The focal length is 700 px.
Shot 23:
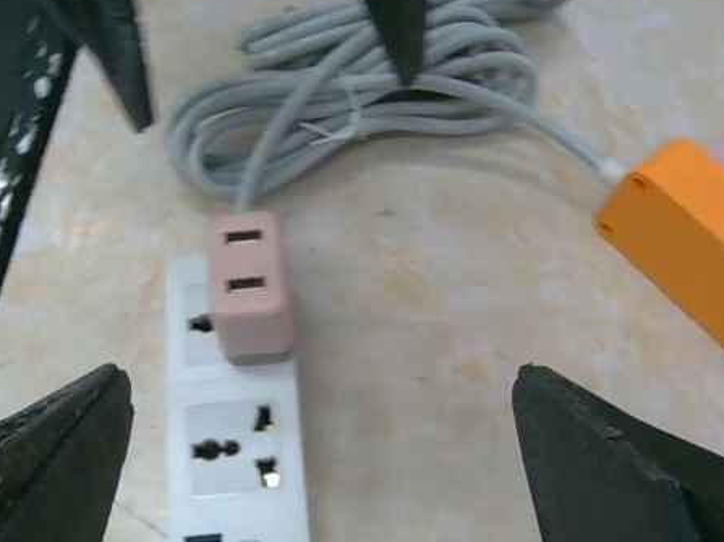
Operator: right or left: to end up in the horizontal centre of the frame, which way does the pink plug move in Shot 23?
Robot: right
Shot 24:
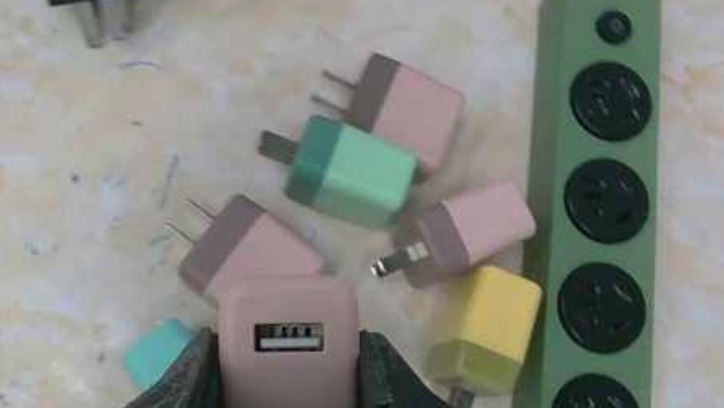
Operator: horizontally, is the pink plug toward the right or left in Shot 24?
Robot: right
